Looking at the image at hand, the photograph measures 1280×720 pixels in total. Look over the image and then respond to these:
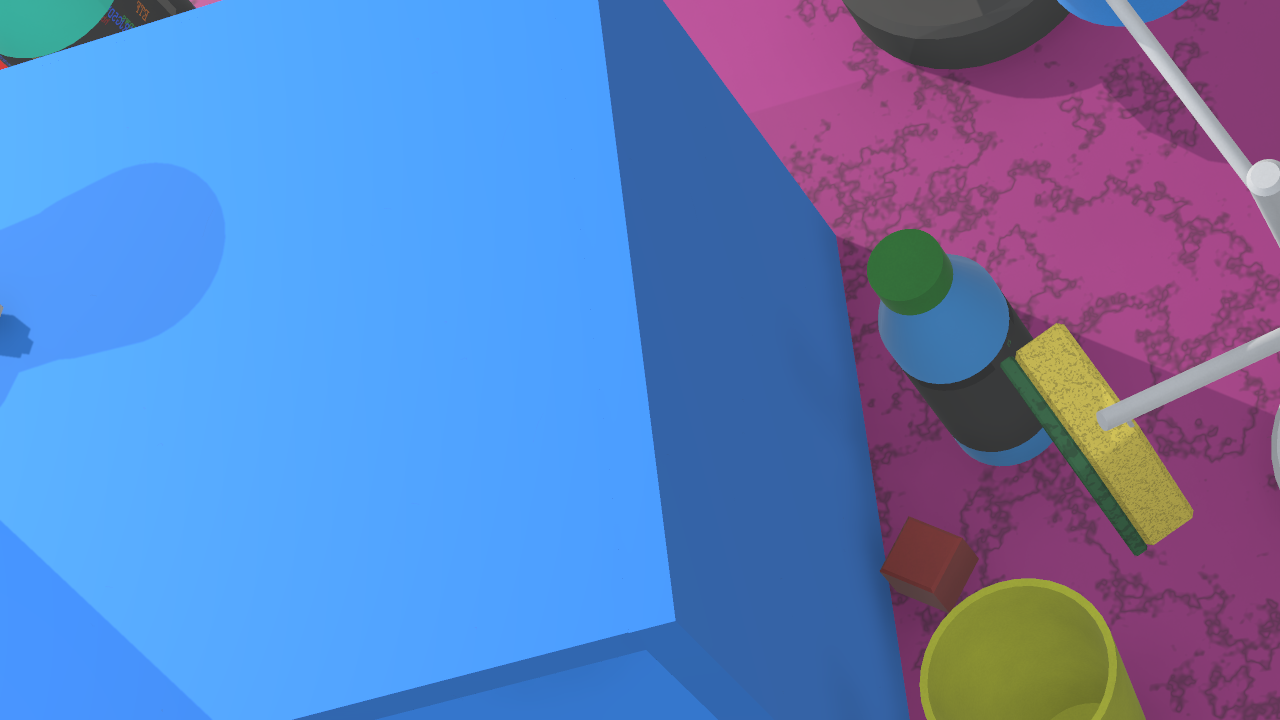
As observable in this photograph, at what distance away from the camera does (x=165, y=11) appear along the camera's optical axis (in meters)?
1.741

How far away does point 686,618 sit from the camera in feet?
4.411

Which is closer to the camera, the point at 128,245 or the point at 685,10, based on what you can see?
the point at 128,245

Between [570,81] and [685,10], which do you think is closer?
[570,81]

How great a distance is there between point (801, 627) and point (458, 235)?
195 mm

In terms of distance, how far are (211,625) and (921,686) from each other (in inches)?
10.66

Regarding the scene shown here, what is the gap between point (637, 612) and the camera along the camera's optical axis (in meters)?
1.338

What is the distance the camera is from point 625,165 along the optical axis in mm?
1422

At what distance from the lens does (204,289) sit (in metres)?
1.456

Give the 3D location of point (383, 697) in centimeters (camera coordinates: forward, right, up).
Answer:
(136.2, -8.6, -11.3)

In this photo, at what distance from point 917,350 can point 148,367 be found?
11.71 inches

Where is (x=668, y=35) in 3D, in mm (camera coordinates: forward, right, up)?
(1528, 11, 122)

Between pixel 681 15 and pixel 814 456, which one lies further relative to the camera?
pixel 681 15

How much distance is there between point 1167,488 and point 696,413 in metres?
0.191

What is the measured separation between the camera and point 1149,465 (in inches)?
58.14

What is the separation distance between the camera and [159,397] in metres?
1.444

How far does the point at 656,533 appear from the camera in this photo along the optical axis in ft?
4.422

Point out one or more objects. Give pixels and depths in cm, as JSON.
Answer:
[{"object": "sponge", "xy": [1093, 449], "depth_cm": 145.6}, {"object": "block", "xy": [929, 564], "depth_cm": 160.1}]
